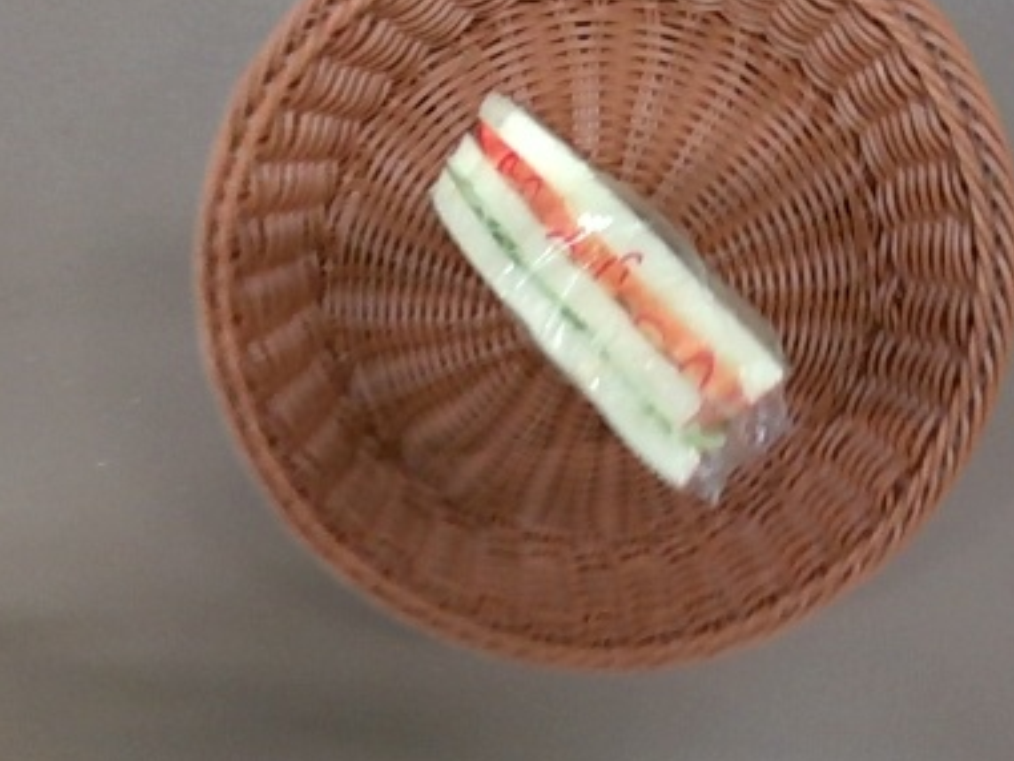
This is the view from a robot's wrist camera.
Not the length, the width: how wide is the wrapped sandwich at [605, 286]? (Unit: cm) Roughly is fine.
5cm
